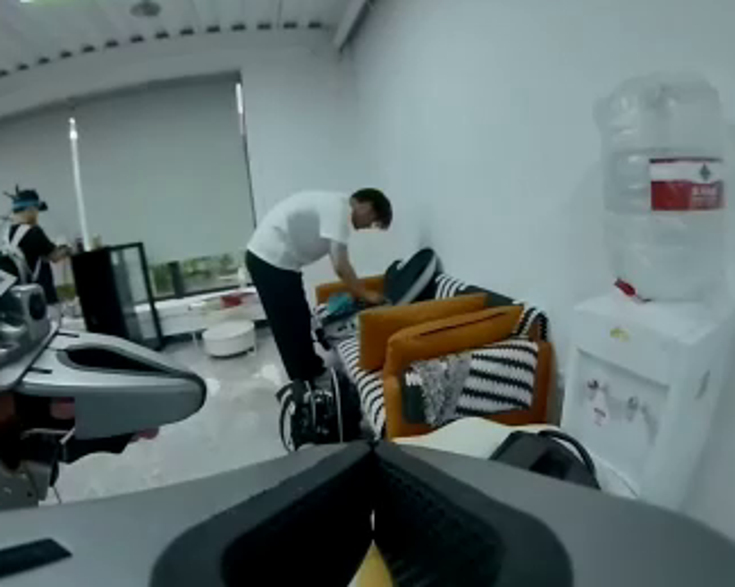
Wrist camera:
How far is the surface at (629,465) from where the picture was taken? Around 0.62 m
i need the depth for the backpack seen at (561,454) Around 0.62 m
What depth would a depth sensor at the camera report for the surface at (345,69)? Around 2.90 m
